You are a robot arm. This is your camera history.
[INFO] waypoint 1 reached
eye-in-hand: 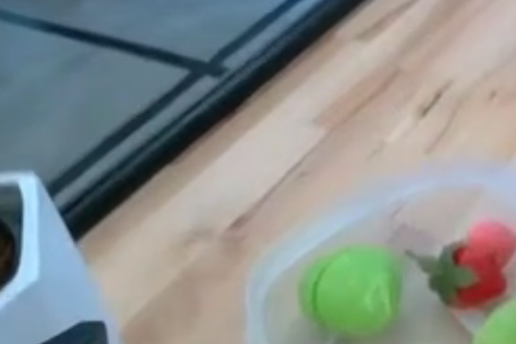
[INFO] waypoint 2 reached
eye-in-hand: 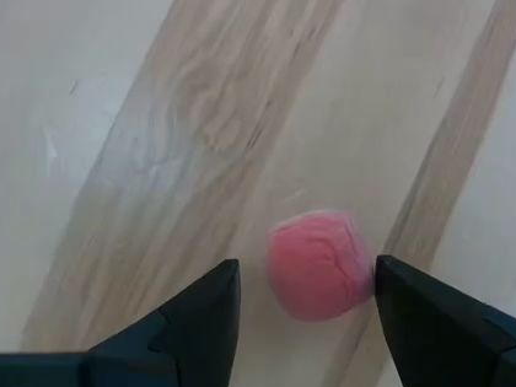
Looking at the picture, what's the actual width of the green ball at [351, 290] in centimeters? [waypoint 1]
It measures about 5.0 centimetres.
